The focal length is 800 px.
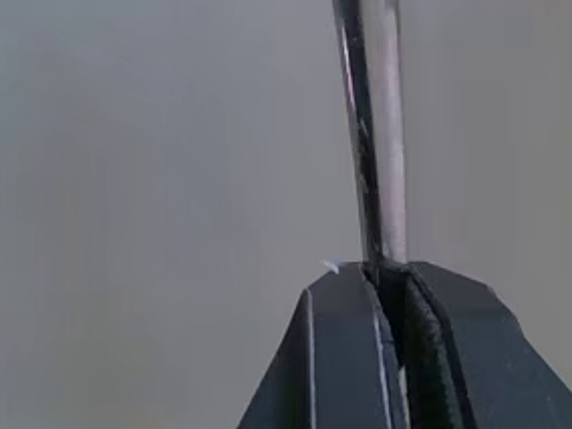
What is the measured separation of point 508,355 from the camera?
74 mm

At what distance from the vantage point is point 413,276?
0.298 ft

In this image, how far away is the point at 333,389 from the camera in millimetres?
71

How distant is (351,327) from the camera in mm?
78
